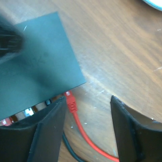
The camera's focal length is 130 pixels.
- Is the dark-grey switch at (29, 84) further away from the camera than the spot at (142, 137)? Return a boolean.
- True
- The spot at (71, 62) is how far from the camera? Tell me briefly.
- Roughly 177 mm from the viewpoint.
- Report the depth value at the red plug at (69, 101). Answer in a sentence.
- I'd estimate 186 mm.
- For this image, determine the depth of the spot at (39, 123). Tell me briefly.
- About 77 mm.
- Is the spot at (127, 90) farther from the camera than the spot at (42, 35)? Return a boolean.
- True
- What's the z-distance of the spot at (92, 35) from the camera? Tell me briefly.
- 207 mm or so.
